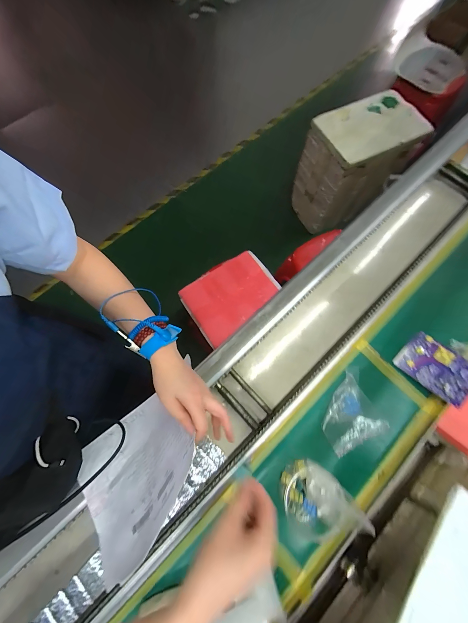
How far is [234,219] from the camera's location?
202.4 cm

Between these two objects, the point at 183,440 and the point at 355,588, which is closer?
the point at 183,440

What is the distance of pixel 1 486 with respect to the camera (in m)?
0.340

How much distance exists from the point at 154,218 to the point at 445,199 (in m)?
1.952

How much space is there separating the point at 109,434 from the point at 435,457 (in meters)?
0.670

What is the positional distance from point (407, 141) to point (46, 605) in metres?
1.759

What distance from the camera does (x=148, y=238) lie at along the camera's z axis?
7.321 feet

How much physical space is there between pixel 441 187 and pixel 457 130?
16.4cm

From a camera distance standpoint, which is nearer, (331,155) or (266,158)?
(331,155)

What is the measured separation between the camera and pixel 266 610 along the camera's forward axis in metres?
0.379

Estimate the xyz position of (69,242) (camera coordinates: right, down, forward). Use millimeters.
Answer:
(-209, -88, 307)

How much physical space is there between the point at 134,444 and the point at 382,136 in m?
1.383

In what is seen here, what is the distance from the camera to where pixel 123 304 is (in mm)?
348

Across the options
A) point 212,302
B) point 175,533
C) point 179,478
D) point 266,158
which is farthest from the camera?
point 266,158

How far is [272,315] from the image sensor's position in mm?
520

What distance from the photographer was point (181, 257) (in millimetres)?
2253

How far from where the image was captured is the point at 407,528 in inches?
19.00

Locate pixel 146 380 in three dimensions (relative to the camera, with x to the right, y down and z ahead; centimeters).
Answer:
(-21.5, 17.0, 59.6)

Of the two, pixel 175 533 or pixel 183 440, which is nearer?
pixel 183 440

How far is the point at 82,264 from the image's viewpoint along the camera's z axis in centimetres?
34.5

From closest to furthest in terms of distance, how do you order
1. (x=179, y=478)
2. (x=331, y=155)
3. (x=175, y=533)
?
(x=179, y=478), (x=175, y=533), (x=331, y=155)

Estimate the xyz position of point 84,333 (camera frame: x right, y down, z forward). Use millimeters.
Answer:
(-303, 44, 491)

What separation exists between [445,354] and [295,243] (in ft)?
4.231
